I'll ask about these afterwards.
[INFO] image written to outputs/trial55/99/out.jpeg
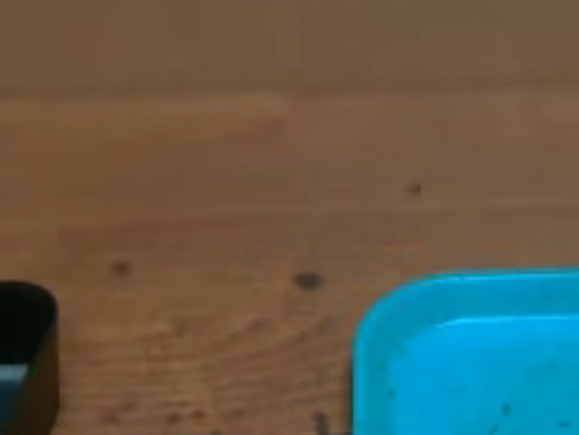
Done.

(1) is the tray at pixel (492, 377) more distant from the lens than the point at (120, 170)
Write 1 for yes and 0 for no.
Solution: 0
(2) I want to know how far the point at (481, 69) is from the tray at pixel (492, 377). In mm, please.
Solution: Close to 306 mm.
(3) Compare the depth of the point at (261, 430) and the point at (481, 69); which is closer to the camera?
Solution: Going with the point at (261, 430).
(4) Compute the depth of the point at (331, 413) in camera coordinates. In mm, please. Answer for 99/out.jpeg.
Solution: About 351 mm.
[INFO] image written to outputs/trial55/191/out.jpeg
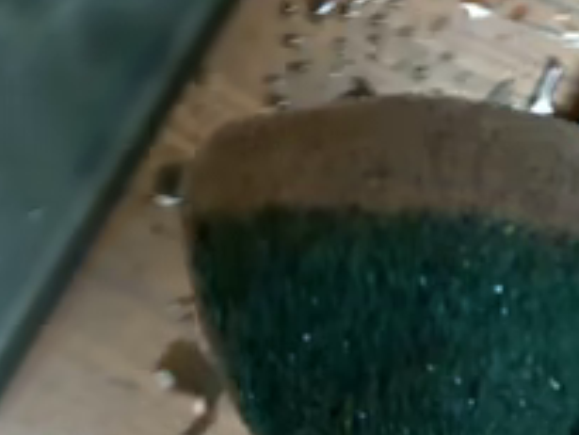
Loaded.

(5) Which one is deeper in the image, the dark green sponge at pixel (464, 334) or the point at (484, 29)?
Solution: The point at (484, 29) lies farther out.
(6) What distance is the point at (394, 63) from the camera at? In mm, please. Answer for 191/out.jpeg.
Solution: The depth is 287 mm.
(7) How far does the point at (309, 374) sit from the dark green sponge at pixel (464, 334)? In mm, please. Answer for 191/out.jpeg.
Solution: I'd say 12 mm.
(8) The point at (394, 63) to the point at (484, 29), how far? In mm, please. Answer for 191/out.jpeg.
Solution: 31 mm or so.
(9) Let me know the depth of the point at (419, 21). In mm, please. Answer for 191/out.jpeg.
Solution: Its depth is about 284 mm.
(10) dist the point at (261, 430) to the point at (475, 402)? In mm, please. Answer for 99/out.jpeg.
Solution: That's roughly 81 mm.
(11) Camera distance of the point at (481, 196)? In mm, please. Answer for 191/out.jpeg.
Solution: 67 mm, roughly.
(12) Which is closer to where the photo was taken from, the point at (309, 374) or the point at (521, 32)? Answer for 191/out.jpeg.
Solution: Looks like the point at (309, 374).
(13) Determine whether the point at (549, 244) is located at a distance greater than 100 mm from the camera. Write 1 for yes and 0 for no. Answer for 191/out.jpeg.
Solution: 0
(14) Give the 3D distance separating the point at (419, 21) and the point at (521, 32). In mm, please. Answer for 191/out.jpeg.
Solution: I get 33 mm.
